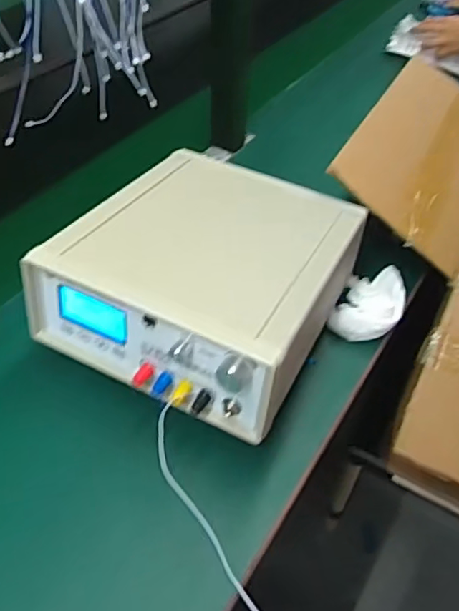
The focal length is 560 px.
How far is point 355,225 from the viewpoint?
600 millimetres

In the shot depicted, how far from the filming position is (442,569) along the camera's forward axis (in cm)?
118.5

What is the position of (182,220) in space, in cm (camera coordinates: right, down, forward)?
(-4.9, -9.3, 58.9)

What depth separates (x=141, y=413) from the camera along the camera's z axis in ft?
1.95

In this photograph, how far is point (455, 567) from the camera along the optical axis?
1.17 m

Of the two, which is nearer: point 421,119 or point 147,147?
point 421,119

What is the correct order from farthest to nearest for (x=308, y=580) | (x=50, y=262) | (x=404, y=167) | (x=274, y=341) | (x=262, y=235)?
1. (x=308, y=580)
2. (x=404, y=167)
3. (x=262, y=235)
4. (x=50, y=262)
5. (x=274, y=341)

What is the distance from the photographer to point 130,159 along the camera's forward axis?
2.850 feet

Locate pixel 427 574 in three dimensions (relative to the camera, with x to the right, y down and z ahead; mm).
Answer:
(402, 534, 1195)

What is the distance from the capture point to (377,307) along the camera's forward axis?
637 mm

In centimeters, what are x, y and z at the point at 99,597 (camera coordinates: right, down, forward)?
(-11.9, 26.7, 56.4)

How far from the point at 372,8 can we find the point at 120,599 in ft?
4.48

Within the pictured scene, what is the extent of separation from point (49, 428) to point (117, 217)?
0.23m

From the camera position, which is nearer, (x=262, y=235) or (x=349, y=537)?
(x=262, y=235)

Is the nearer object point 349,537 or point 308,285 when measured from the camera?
point 308,285

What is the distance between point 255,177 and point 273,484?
347mm

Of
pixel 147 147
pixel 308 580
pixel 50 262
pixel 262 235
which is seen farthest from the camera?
pixel 308 580

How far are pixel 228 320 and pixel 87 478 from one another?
23.6cm

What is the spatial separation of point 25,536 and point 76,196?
446mm

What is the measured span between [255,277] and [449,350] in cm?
25.8

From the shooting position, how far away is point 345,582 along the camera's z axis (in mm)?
1208

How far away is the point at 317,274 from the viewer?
0.53 m

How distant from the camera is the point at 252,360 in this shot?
46.1 centimetres
